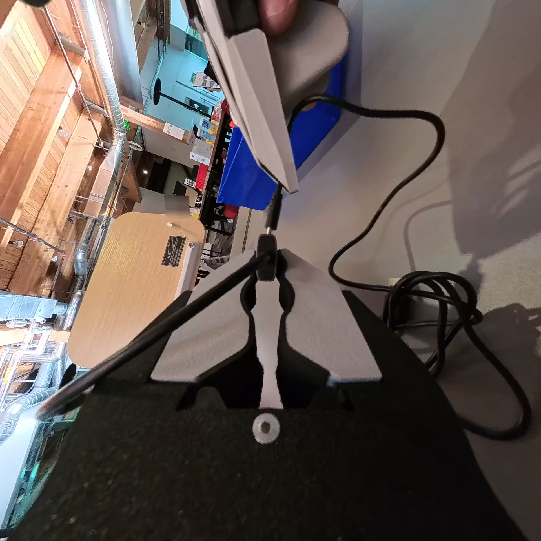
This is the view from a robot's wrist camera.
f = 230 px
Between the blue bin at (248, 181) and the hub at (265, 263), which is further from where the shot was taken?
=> the blue bin
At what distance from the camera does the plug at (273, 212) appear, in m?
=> approx. 0.121 m
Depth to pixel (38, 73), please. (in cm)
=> approx. 345.2 cm
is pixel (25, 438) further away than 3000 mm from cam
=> yep
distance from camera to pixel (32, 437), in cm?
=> approx. 368.7 cm
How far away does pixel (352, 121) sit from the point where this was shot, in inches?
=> approx. 10.1 in
